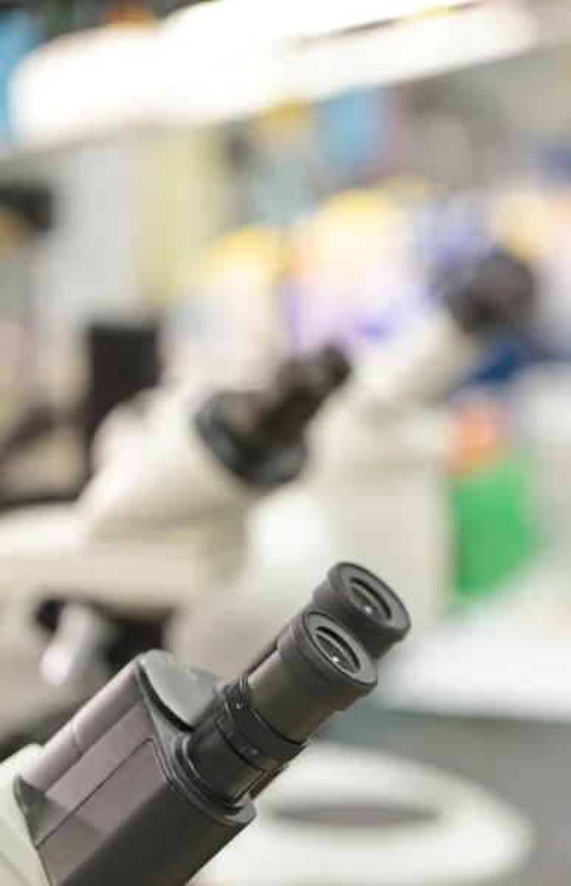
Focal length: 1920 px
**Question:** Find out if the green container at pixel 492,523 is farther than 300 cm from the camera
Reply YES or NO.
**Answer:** NO

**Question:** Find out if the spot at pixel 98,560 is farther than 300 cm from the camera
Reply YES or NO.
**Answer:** NO

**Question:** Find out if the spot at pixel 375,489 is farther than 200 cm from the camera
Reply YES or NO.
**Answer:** NO

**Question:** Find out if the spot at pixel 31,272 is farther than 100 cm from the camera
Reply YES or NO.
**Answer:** YES

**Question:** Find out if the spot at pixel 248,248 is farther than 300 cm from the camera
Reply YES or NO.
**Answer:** NO

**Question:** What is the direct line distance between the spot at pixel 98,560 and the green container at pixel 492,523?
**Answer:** About 62.2 cm apart.

